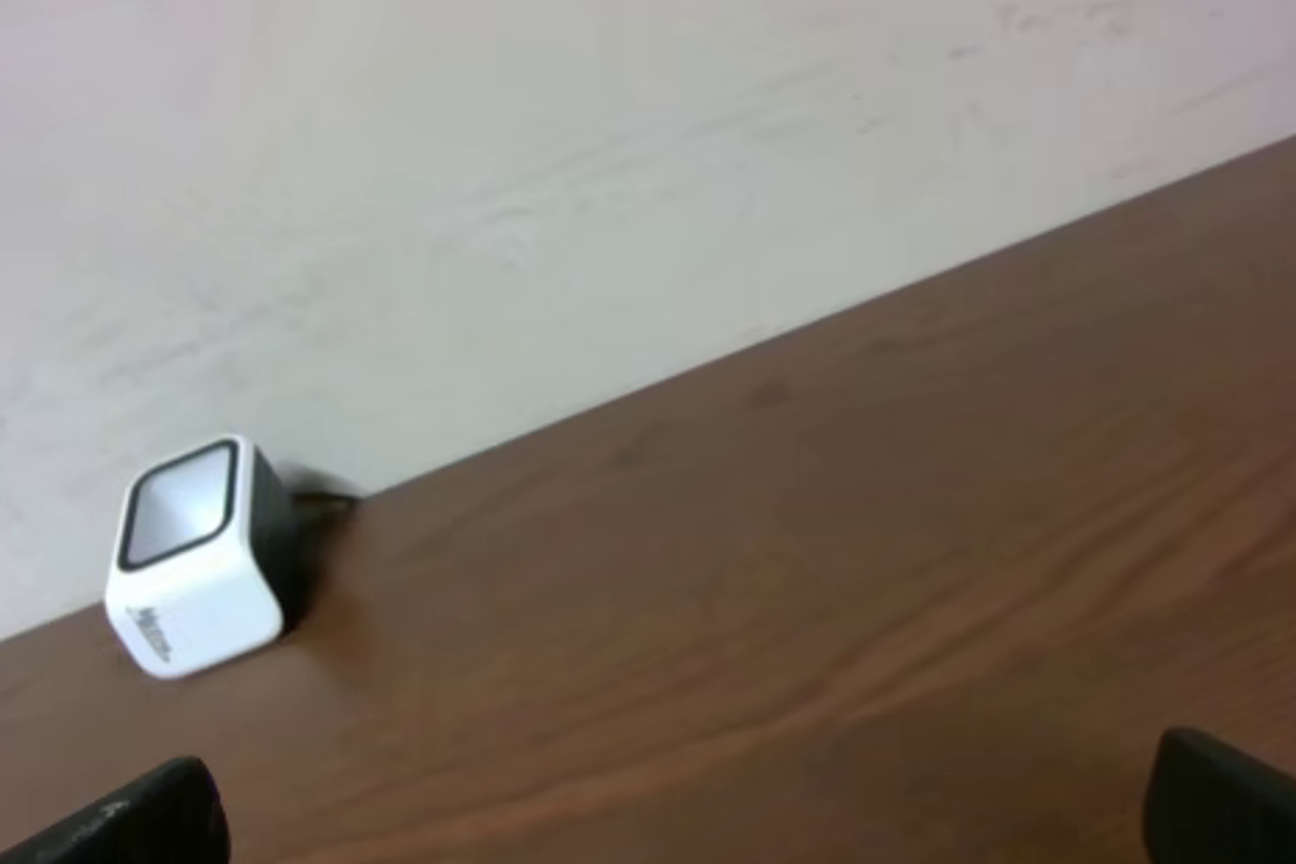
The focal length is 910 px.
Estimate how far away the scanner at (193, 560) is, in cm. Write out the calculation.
True size ~ 11.2 cm
Edge pixels: (104, 595), (297, 521)
Apparent size = sqrt((297 - 104)**2 + (595 - 521)**2) = 207 px
Depth = focal length * true size / apparent size = 910 * 11.2 / 207 = 49.2 cm
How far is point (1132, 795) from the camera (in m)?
0.258
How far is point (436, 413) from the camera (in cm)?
60.5
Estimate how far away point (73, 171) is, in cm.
51.1
